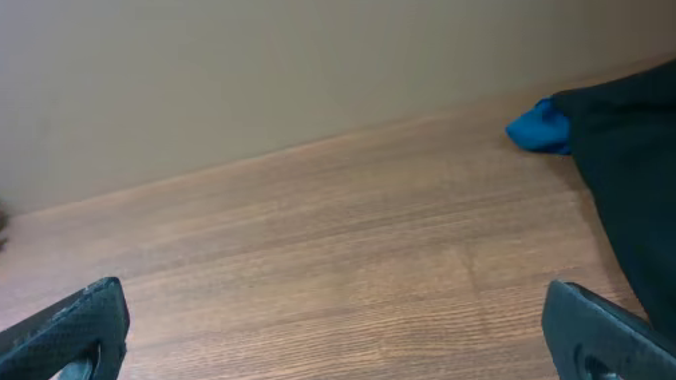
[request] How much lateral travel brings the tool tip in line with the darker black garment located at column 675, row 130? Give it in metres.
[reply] 0.290 metres to the right
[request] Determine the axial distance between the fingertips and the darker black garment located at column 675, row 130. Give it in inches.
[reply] Roughly 11.1 inches
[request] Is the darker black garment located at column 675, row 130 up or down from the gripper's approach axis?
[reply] Down
